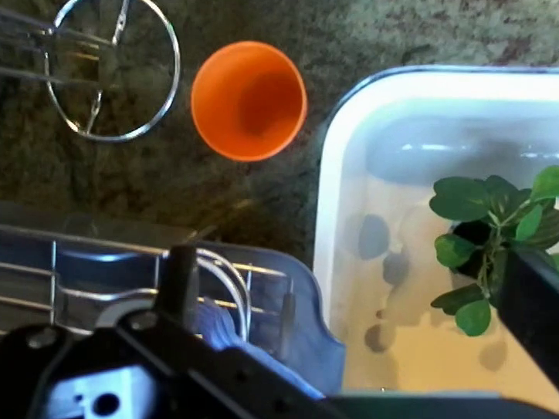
**Which is closer to the camera if you compare the surface at (219, 305) and the surface at (69, 347)?
[A] the surface at (69, 347) [B] the surface at (219, 305)**
A

**The orange cup near (248, 101) is less than 100 centimeters from camera, true?
[A] Yes [B] No**
A

**what depth is the surface at (157, 32) at
[A] 45.8 centimeters [B] 85.7 centimeters [C] 160.2 centimeters**
A

**is the surface at (384, 25) closer than 30 centimeters to the camera
[A] Yes [B] No**
B

**Which is at a greater distance from the camera, the surface at (259, 148) or the surface at (407, 207)?
[A] the surface at (407, 207) [B] the surface at (259, 148)**
A

**What is the depth value of the surface at (544, 325)?
[A] 6.4 centimeters [B] 14.1 centimeters [C] 31.1 centimeters**
B

**So how far is the orange cup near (248, 101) from the surface at (384, 25)?
[A] 3.5 centimeters [B] 11.5 centimeters [C] 20.7 centimeters [D] 6.4 centimeters**
B

**what's the real distance the surface at (407, 207) to the surface at (69, 347)
[A] 83.7 centimeters [B] 56.9 centimeters**
B

